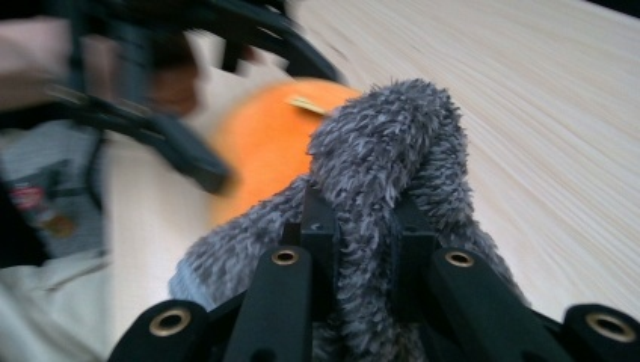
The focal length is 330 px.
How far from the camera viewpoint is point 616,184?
233 millimetres

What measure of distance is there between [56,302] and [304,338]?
370 mm

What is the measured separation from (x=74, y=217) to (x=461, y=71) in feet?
4.269

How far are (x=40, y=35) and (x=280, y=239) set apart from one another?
0.216 m

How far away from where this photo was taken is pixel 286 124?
0.128m

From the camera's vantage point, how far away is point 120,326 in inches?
7.61

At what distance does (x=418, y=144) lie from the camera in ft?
0.281

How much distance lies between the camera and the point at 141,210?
252mm

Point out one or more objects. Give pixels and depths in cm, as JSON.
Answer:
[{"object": "fuzzy cloth", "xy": [385, 174], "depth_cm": 8.1}]

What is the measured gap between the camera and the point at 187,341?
5.1 centimetres

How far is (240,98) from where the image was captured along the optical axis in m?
0.340

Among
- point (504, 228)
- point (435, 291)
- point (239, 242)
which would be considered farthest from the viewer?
point (504, 228)

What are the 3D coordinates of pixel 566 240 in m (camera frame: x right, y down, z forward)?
(0.157, 0.038, 0.207)

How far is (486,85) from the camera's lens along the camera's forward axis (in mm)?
323

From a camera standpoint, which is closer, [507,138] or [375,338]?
[375,338]

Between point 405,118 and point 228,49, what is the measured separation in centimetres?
13.7

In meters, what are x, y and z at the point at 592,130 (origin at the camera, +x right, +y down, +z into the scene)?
(0.227, -0.042, 0.270)

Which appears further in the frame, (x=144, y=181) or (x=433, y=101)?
(x=144, y=181)
